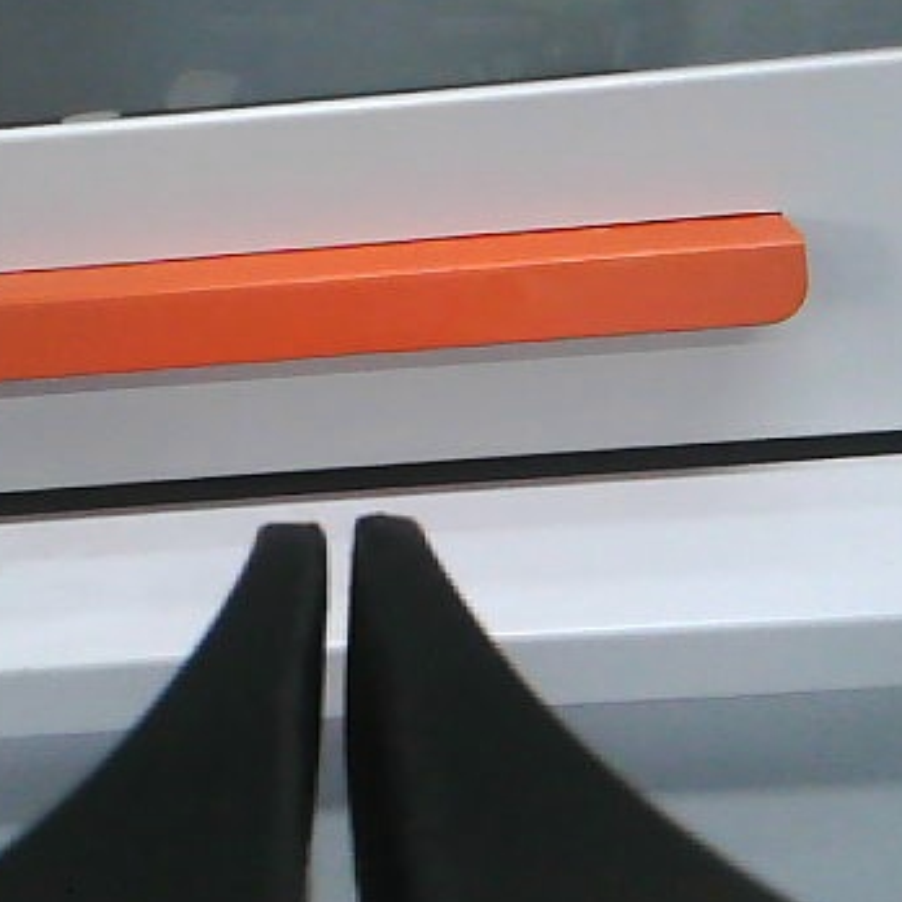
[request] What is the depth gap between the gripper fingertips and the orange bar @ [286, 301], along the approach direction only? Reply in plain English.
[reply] Ignoring sideways offset, the orange bar @ [286, 301] is ahead of the fingertips along the gripper's pointing direction by 7.7 in.
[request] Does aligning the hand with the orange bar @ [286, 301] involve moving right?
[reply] no
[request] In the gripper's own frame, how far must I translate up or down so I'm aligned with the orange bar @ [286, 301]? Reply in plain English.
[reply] The TCP, moving up or down in the end effector's frame to center on the orange bar @ [286, 301], needs to go 1.8 in down.
